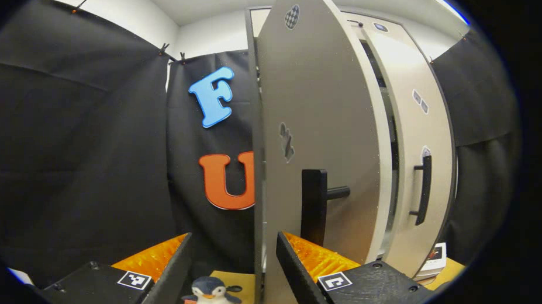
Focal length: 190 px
the surface at (225, 231) camera distance (mm): 816
camera depth of the surface at (132, 60) (mm): 550
closer to camera (the surface at (301, 166) vs the surface at (95, 85)): surface at (301, 166)
further back: the surface at (207, 119) or the surface at (337, 267): surface at (207, 119)
the surface at (126, 44) to the surface at (337, 267) straight line (mm): 967
